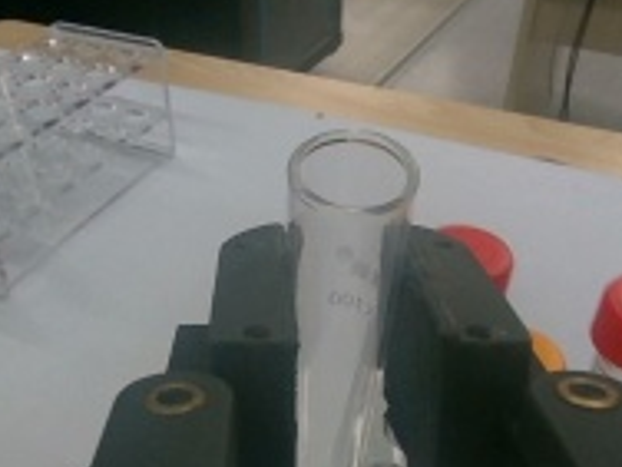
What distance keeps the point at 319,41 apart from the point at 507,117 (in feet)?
5.310

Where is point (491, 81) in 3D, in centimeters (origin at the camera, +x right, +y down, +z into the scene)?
(54.2, -45.5, 223.5)

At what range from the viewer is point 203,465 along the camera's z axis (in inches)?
2.40

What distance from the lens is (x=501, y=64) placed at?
2.345 metres

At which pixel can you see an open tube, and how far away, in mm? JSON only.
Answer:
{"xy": [345, 296], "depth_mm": 87}

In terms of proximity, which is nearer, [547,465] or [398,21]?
[547,465]

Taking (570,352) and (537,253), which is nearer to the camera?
(570,352)

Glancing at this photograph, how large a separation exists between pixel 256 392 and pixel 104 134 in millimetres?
359

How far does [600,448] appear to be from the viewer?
0.210ft

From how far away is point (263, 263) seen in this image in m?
0.094

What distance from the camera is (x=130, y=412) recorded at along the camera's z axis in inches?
2.69

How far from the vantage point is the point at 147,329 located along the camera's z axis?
33.0 centimetres

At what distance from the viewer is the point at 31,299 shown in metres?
0.347

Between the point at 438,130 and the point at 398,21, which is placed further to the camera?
the point at 398,21

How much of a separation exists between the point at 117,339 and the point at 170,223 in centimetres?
9.2

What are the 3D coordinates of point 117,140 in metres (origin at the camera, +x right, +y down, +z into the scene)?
(-0.112, -0.053, 0.419)

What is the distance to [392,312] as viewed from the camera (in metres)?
0.092

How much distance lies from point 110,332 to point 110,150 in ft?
0.449
